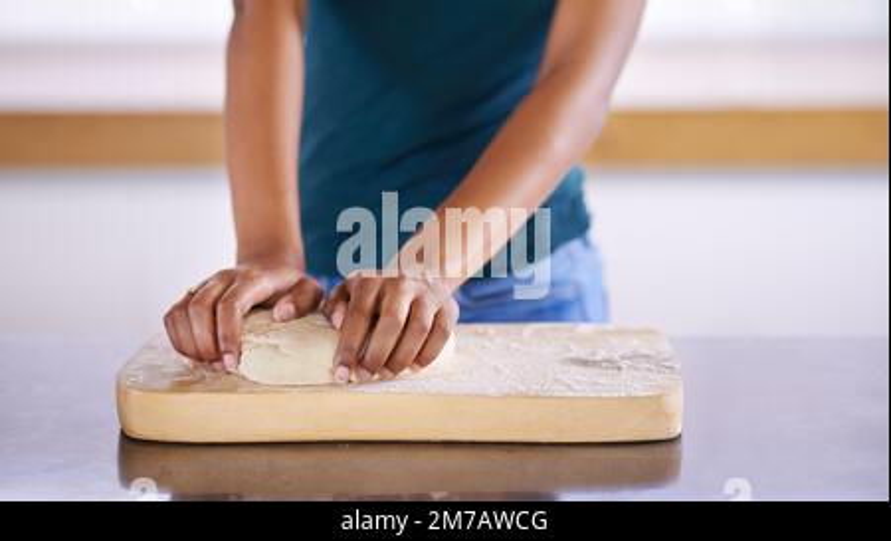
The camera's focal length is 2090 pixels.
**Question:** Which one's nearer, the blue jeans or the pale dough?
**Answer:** the pale dough

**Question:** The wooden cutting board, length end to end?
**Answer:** approximately 1.4 feet

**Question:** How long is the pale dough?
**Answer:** approximately 0.5 feet

